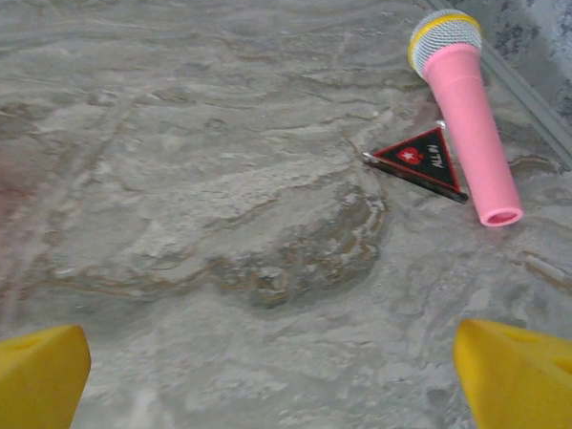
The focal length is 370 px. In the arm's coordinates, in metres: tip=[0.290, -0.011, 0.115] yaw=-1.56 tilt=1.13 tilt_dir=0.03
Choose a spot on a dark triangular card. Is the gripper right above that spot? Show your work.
Dark triangular card: pixel (420, 160)
Where the gripper would land: (284, 413)
Error right in the picture ≈ 0.097 m
Error up in the picture ≈ 0.144 m
Picture right, in the arm's axes = (cos(yaw), sin(yaw)) = (cos(-1.56), sin(-1.56)) = (0.011, -1.000)
Picture up, in the arm's axes = (-sin(yaw), cos(yaw)) = (1.000, 0.011)
Move = error right × picture right + error up × picture up = 0.097 × (0.011, -1.000) + 0.144 × (1.000, 0.011) = (0.145, -0.095) m
Goal = tip + move = (0.290, -0.011) + (0.145, -0.095) = (0.435, -0.106) m
Length of the move = √(0.145² + (-0.095)²) = 0.173 m
Lined up (within 0.02 m)? 0.173 ≥ 0.02, so no
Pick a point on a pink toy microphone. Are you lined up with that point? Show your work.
Pink toy microphone: pixel (445, 39)
Where the gripper would land: (284, 413)
Error right in the picture ≈ 0.128 m
Error up in the picture ≈ 0.228 m
Picture right, in the arm's axes = (cos(yaw), sin(yaw)) = (cos(-1.56), sin(-1.56)) = (0.011, -1.000)
Picture up, in the arm's axes = (-sin(yaw), cos(yaw)) = (1.000, 0.011)
Move = error right × picture right + error up × picture up = 0.128 × (0.011, -1.000) + 0.228 × (1.000, 0.011) = (0.229, -0.125) m
Goal = tip + move = (0.290, -0.011) + (0.229, -0.125) = (0.519, -0.136) m
Length of the move = √(0.229² + (-0.125)²) = 0.261 m
Lined up (within 0.02 m)? 0.261 ≥ 0.02, so no
